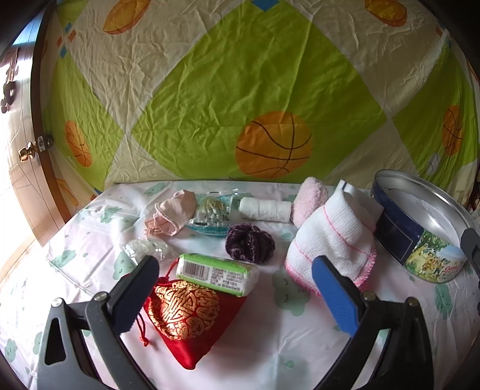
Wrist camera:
The longest side of the white roll is approximately eight centimetres.
A grasp on the white roll requires a jaw opening of about three centimetres.
When the white roll and the purple scrunchie are compared by distance to the camera, the closer is the purple scrunchie.
The purple scrunchie located at (247, 243) and the white roll located at (252, 209) are eight centimetres apart.
